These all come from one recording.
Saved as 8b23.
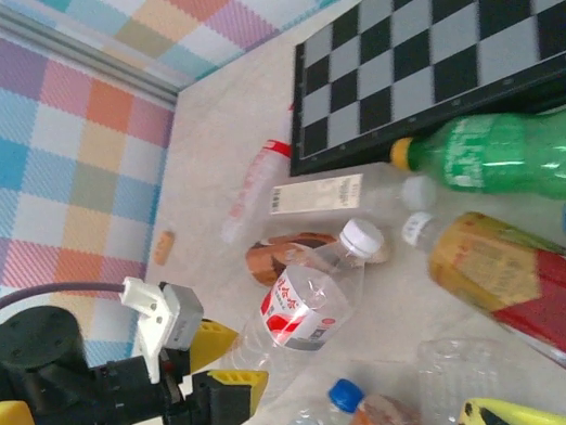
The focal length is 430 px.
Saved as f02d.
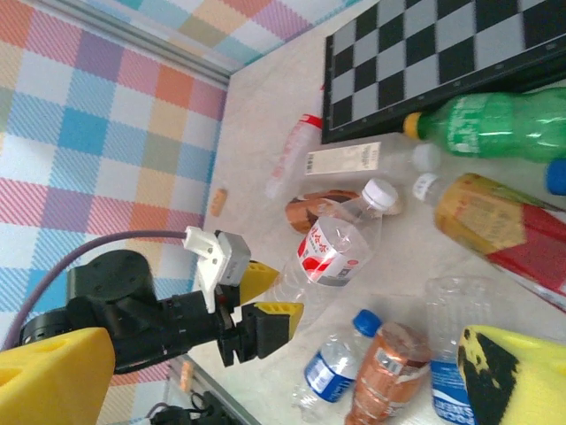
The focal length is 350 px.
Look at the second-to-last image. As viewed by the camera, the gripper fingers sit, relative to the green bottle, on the left.
